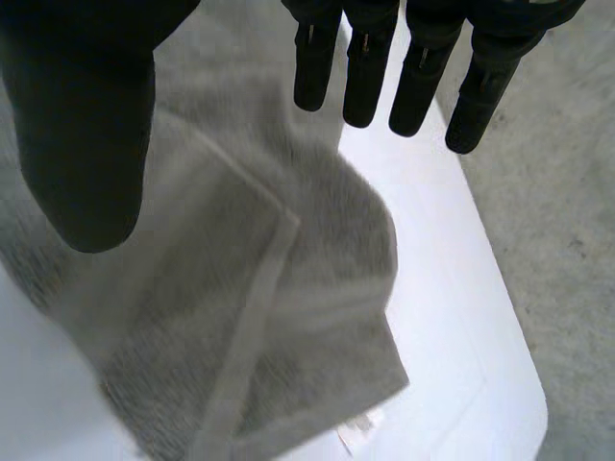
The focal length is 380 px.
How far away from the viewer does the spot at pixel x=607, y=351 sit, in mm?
503 mm.

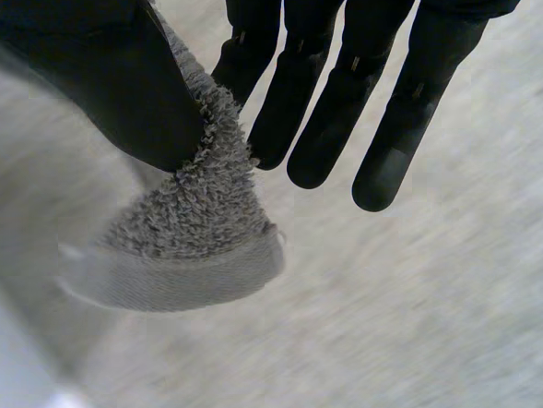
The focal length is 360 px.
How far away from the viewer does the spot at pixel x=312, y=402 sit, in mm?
524 mm.

